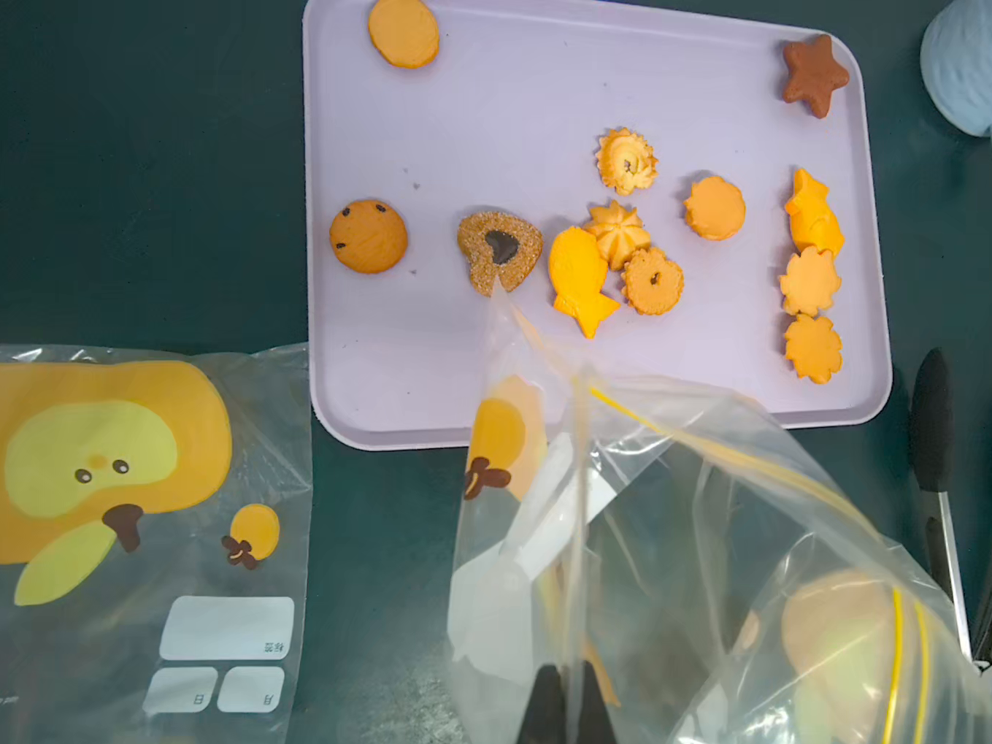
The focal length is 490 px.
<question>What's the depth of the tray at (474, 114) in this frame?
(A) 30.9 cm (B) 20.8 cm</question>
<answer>A</answer>
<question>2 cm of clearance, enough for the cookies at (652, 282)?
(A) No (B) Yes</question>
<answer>A</answer>
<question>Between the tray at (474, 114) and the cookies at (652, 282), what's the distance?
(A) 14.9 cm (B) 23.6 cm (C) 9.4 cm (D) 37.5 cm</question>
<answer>A</answer>
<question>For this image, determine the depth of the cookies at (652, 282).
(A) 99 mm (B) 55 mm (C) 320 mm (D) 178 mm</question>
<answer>C</answer>
